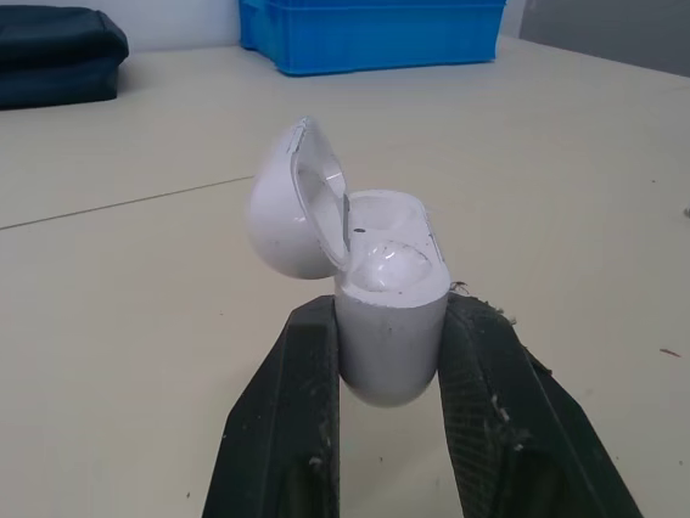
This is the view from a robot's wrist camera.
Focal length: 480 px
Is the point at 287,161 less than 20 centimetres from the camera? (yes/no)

Yes

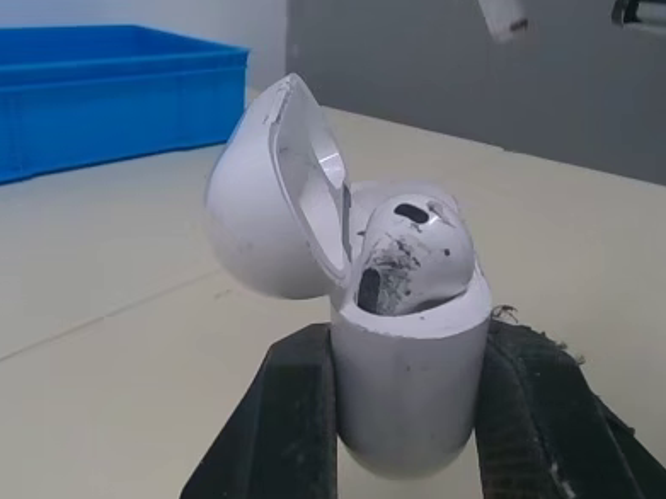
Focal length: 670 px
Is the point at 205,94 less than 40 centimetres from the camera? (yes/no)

No

